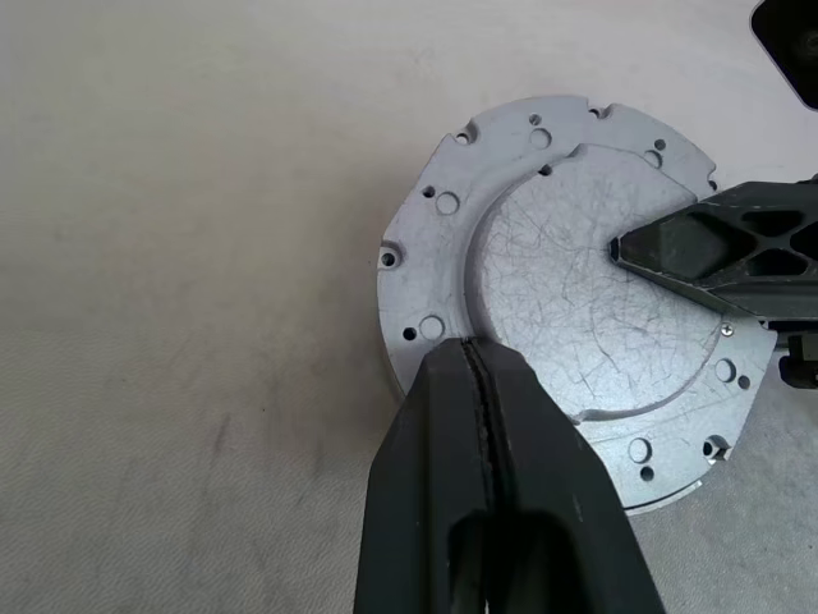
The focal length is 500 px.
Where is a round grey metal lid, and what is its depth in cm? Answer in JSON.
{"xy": [495, 243], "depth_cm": 10.9}
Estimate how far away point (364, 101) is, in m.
0.187
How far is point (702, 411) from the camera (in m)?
0.111
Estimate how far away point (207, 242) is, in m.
0.141
